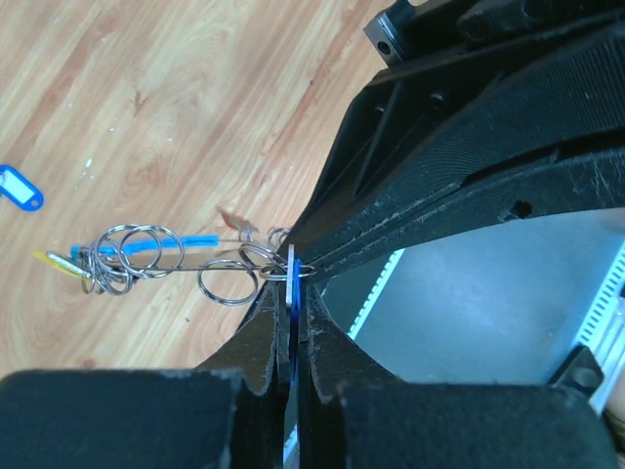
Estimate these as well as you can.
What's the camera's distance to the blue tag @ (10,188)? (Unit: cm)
Roughly 36.4 centimeters.
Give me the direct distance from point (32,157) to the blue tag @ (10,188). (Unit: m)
They're about 0.033 meters apart.
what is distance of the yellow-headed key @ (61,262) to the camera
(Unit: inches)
The camera is 15.1 inches from the yellow-headed key @ (61,262).
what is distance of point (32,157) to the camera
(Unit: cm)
That's 37.3 centimeters.
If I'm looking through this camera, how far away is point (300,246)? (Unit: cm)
About 14.8 centimeters from the camera.
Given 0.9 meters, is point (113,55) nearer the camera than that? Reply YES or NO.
YES
